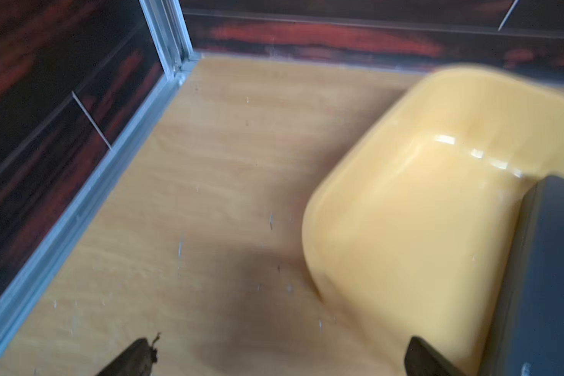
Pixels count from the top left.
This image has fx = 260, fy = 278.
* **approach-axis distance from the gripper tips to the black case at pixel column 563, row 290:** 2.5 inches
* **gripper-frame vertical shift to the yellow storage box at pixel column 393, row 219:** Down: 0.9 inches
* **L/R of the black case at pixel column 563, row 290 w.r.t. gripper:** Right
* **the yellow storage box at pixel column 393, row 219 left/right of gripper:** Right
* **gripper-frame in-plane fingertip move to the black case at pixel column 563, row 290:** Right: 7.5 inches, down: 1.4 inches
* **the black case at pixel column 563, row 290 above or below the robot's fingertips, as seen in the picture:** Above
